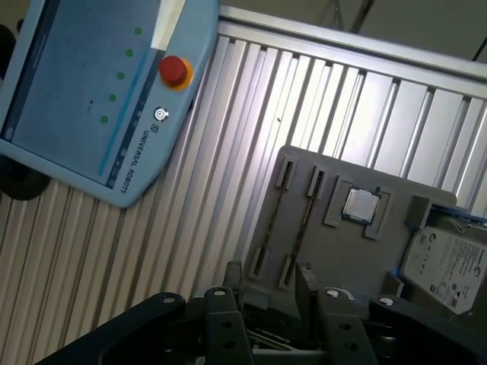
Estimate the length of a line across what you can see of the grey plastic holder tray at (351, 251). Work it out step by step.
Real span ≈ 16.9 cm
Edges: (258, 221), (400, 263)
Span in pixels = √((400 − 258)² + (263 − 221)²) = 148 px
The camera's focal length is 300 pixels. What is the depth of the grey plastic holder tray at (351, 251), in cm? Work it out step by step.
Depth = focal length × real span ÷ span in pixels = 300 × 16.9 ÷ 148 = 34.3 cm
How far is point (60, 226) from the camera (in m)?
0.400
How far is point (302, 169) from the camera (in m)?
0.346
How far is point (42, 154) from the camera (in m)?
0.364
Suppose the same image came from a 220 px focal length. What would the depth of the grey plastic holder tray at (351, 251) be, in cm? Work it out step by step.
Depth = focal length × real span ÷ span in pixels = 220 × 16.9 ÷ 148 = 25.1 cm
